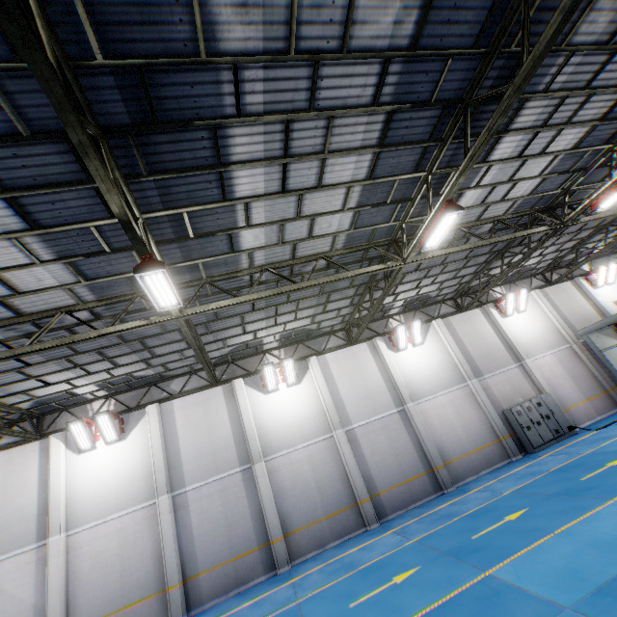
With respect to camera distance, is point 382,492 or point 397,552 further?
point 382,492

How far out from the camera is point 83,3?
3906mm

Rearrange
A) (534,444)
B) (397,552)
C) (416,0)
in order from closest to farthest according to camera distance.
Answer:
(416,0) < (397,552) < (534,444)

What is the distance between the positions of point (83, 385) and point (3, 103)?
11641mm

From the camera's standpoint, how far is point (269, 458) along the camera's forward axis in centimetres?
1412

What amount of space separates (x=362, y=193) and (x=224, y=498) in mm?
13266

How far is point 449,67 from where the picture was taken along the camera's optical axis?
629 cm

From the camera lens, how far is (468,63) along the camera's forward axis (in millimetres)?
6355

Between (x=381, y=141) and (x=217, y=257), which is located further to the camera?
(x=217, y=257)

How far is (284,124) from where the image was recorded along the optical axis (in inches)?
243

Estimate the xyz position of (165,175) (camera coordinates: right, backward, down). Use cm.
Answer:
(-286, -617, -265)

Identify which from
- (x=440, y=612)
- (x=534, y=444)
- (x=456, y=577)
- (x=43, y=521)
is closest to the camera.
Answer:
(x=440, y=612)

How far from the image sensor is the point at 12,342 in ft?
29.8

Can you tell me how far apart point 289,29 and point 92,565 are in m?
17.6

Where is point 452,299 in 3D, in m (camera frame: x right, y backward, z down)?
(9.16, -19.61, -0.58)

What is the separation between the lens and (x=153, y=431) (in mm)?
13883

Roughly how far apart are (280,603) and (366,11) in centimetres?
1445

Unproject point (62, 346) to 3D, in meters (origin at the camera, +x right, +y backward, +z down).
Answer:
(-6.44, -8.06, 1.00)

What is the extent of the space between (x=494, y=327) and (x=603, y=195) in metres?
9.45

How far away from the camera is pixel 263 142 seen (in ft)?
20.8

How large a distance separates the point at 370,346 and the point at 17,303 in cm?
1468

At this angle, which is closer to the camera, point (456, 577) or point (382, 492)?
point (456, 577)

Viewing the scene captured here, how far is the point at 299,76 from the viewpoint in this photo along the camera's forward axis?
5.50 metres
